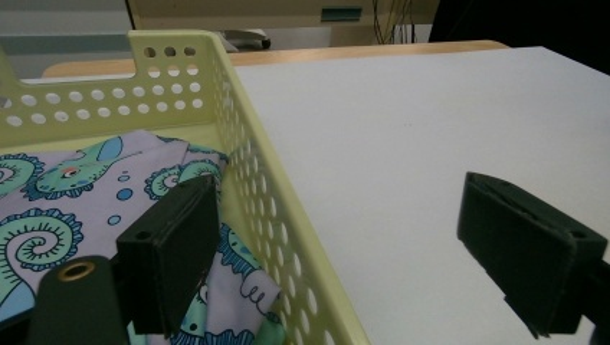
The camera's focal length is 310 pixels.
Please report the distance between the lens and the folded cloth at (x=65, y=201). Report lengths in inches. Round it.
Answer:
It's about 7 inches away.
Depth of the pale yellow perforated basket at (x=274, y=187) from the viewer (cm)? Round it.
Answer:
About 13 centimetres.
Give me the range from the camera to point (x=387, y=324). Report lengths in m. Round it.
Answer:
I'd say 0.17 metres.
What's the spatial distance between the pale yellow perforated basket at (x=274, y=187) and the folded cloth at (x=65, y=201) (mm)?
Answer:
That's roughly 125 millimetres.
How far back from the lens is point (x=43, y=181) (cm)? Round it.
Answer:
Maybe 18 centimetres.
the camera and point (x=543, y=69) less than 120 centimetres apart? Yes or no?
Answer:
yes
